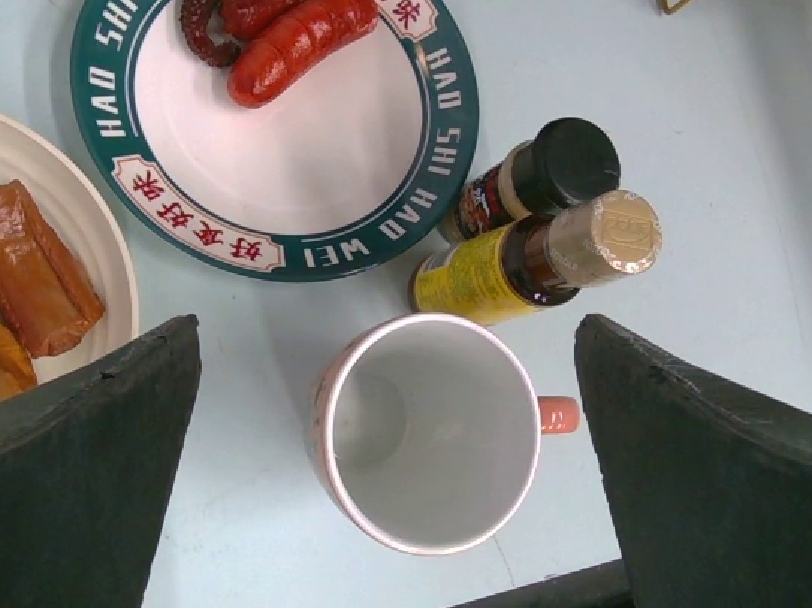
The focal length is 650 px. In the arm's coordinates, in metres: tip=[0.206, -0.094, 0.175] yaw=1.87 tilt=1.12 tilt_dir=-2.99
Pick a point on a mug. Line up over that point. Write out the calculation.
Mug: pixel (429, 425)
Spot straight below the gripper: (282, 365)
Gap right in the picture ≈ 0.065 m
Gap up in the picture ≈ -0.027 m
Picture right, in the arm's axes = (cos(yaw), sin(yaw)) = (cos(1.87), sin(1.87)) = (-0.295, 0.956)
Picture up, in the arm's axes = (-sin(yaw), cos(yaw)) = (-0.956, -0.295)
Move = gap right × picture right + gap up × picture up = 0.065 × (-0.295, 0.956) + (-0.027) × (-0.956, -0.295) = (0.007, 0.070) m
Target = tip + move = (0.206, -0.094) + (0.007, 0.070) = (0.213, -0.024) m
Distance to move = √(0.007² + 0.070²) = 0.070 m
Lined up to begin with (within 0.02 m)? 0.070 ≥ 0.02, so no
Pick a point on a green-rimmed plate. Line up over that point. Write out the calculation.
Green-rimmed plate: pixel (293, 188)
Spot straight below the gripper: (282, 365)
Gap right in the picture ≈ 0.002 m
Gap up in the picture ≈ 0.087 m
Picture right, in the arm's axes = (cos(yaw), sin(yaw)) = (cos(1.87), sin(1.87)) = (-0.295, 0.956)
Picture up, in the arm's axes = (-sin(yaw), cos(yaw)) = (-0.956, -0.295)
Move = gap right × picture right + gap up × picture up = 0.002 × (-0.295, 0.956) + 0.087 × (-0.956, -0.295) = (-0.084, -0.024) m
Target = tip + move = (0.206, -0.094) + (-0.084, -0.024) = (0.122, -0.118) m
Distance to move = √((-0.084)² + (-0.024)²) = 0.087 m
Lined up to begin with (within 0.02 m)? 0.087 ≥ 0.02, so no
